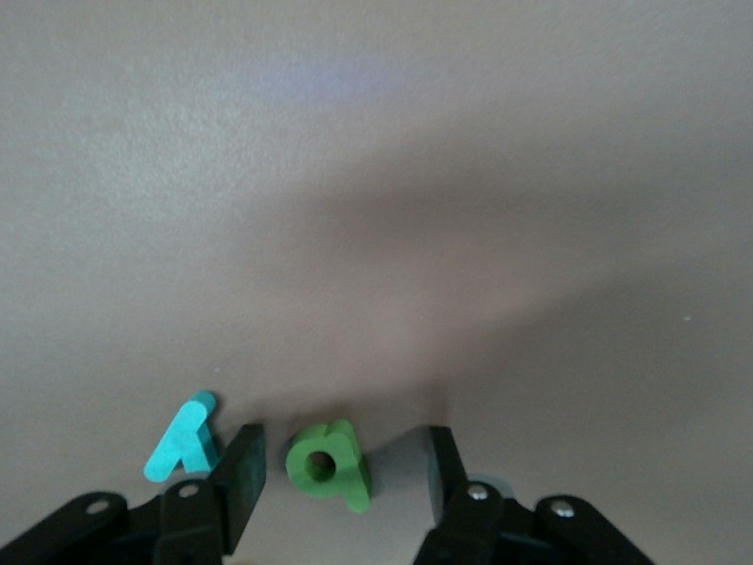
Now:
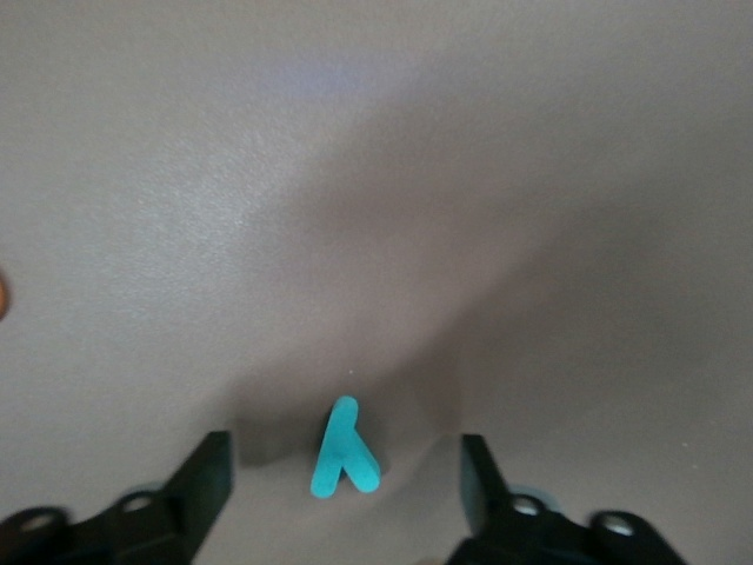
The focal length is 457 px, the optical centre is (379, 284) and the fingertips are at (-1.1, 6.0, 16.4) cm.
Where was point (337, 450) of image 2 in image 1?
[180, 441]
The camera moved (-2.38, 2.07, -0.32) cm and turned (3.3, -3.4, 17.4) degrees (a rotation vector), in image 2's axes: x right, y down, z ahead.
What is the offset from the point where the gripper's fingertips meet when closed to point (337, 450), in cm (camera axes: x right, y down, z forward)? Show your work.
Same point in image 1: (180, 441)
Lens distortion: small
Without the rotation = (180, 441) rotated by (-3.3, 3.4, -17.4) degrees = (266, 516)
Disparity in x = 266 - 337 = -71 px
Pixels from centre = 266 - 379 = -113 px
Depth = (focal length * move right - pixels from centre * move ahead) / disparity = (457 * (-2.38) - (-113) * (-0.32)) / (-71) = (-1087.66 - 36.16) / (-71) = -1123.82 / (-71) = 15.8 cm
Right of the camera = (x - centre x) * depth / focal length = (337 - 379) * 15.8 / 457 = -1.5 cm
Down from the camera = (y - centre y) * depth / focal length = (450 - 284) * 15.8 / 457 = 5.7 cm
From the fingertips = (right, down, depth) - fingertips = (-1.5, 5.7, 15.8) - (-1.1, 6.0, 16.4) = (-0.4, -0.3, -0.6) cm
Would closing now pinch that exact spot? yes
